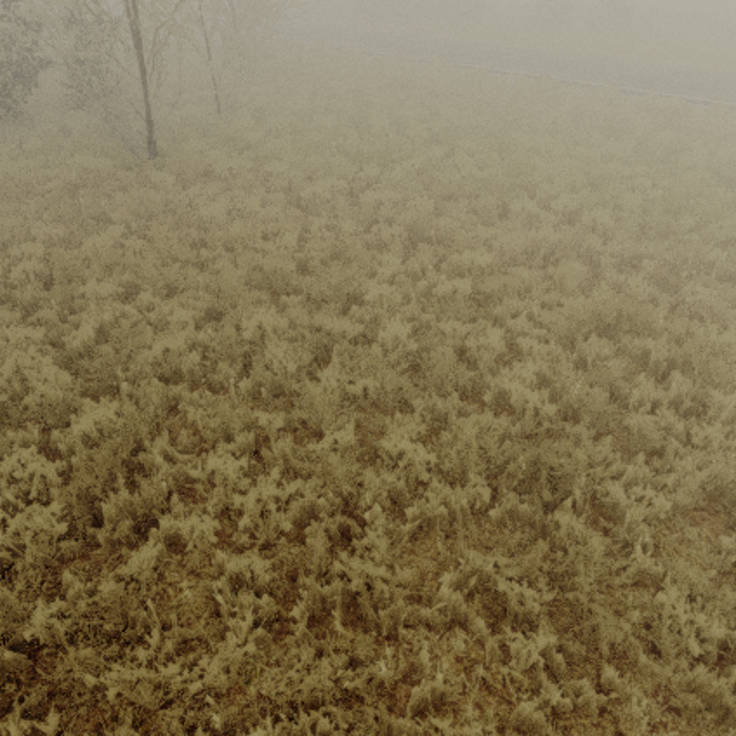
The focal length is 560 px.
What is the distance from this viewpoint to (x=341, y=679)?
4257mm

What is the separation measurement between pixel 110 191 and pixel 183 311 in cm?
612

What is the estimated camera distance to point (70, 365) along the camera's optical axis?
291 inches

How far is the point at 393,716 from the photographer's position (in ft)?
13.2

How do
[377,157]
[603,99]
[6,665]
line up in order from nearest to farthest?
[6,665] → [377,157] → [603,99]

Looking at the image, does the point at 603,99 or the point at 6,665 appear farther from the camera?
the point at 603,99

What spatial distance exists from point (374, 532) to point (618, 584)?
218cm

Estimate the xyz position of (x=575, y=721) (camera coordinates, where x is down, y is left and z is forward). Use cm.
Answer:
(256, -152, 428)

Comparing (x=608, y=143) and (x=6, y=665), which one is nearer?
(x=6, y=665)

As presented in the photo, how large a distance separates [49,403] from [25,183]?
26.5 ft

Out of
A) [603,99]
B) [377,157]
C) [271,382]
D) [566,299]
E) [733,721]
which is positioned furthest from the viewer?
[603,99]

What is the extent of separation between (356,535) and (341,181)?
854 centimetres

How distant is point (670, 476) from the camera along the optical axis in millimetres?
5927

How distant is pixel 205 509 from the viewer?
5.60 metres

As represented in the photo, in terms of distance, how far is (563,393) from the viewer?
6960mm

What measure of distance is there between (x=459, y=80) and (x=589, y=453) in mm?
20634

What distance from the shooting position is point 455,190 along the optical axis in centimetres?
1160

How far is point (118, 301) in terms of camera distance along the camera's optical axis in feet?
28.3

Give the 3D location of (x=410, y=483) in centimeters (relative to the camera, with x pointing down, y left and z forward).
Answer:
(115, -44, 578)

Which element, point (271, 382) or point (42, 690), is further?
point (271, 382)

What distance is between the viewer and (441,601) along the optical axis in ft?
15.8
